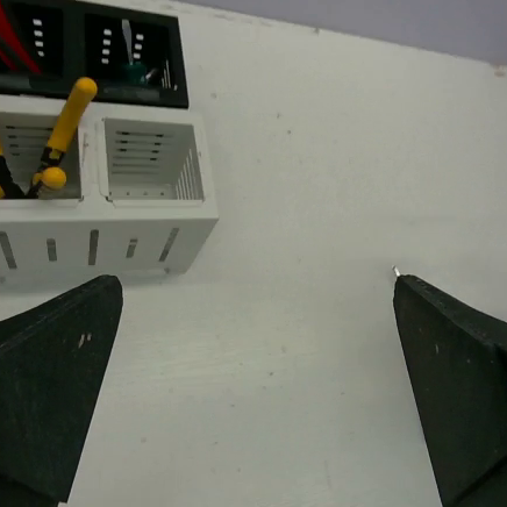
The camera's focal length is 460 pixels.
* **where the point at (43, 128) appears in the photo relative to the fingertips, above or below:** Above
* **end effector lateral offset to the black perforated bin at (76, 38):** Left by 16 cm
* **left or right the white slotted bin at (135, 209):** Left
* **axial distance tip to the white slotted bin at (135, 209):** 14 cm
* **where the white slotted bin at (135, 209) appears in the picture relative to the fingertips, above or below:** Above
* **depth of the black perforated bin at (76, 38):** 38 cm
